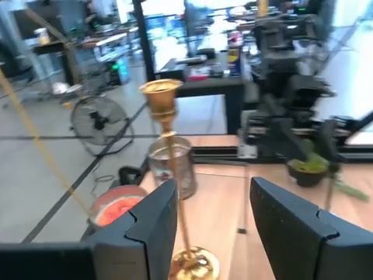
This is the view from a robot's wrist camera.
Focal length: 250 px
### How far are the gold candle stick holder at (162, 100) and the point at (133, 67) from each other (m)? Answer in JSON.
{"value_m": 6.05}

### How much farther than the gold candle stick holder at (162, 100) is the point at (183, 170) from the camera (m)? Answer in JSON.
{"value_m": 0.21}

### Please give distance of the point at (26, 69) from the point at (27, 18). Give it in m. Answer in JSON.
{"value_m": 1.15}

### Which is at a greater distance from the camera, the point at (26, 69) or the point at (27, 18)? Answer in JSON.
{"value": "point at (26, 69)"}

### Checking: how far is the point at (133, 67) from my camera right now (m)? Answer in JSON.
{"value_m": 5.89}

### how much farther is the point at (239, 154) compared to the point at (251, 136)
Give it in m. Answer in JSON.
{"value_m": 0.35}

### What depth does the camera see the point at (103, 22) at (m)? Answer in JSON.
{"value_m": 5.28}

